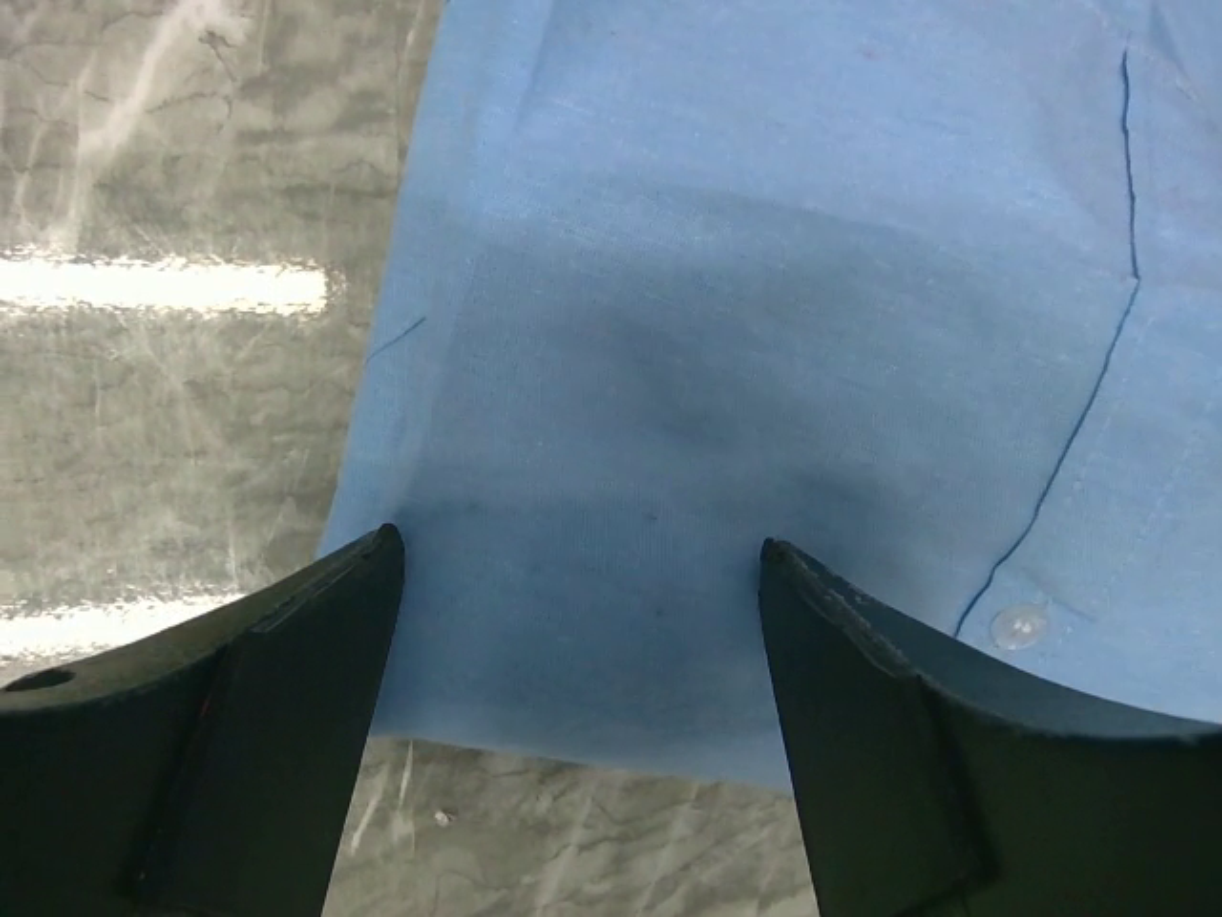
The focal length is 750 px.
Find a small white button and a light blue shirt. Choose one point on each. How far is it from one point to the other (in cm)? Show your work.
Small white button: pixel (1020, 625), depth ≈ 18.0 cm
Light blue shirt: pixel (846, 277), depth ≈ 16.0 cm
Gap across the image ≈ 9.3 cm
Depth gap = 18.0 − 16.0 = 2.0 cm
Straight-line distance = √(gap across the image² + depth gap²) = √(9.3² + 2.0²) = 9.5 cm
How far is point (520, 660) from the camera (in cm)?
17.0
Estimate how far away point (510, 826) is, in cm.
19.3
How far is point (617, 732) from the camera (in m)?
0.180
